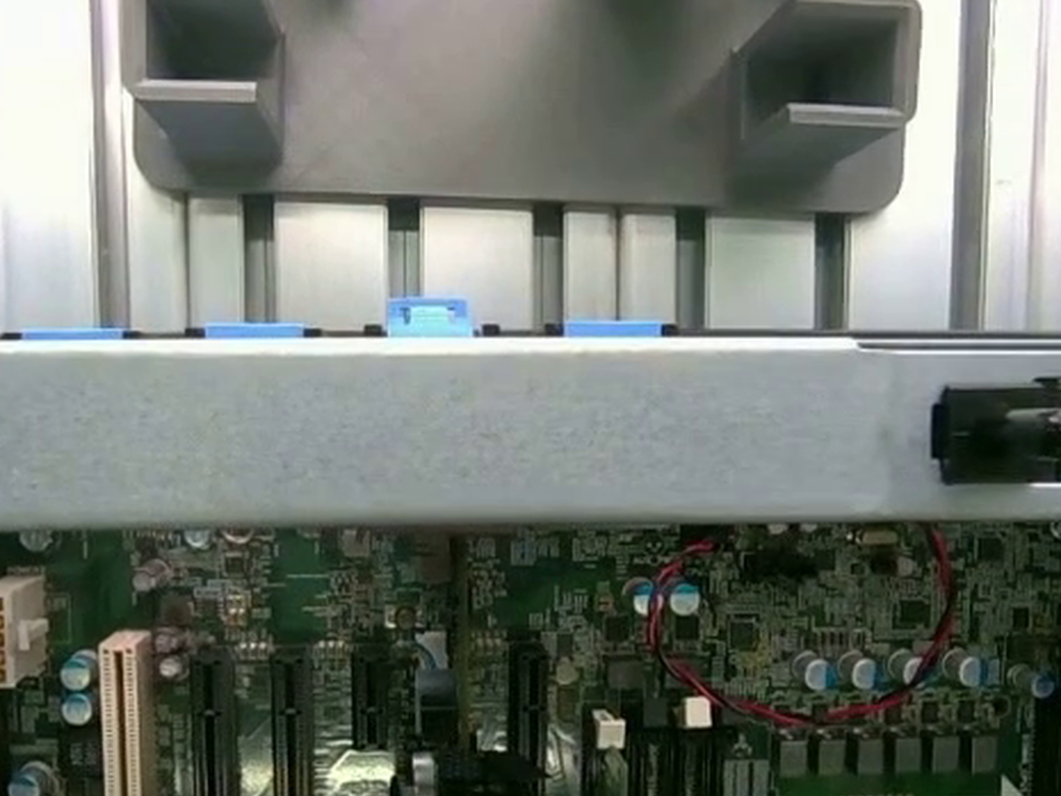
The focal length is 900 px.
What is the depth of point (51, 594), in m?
0.23
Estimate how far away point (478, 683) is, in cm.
23.6
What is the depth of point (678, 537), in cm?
23.3
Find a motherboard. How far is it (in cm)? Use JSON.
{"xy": [238, 680], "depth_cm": 23.4}
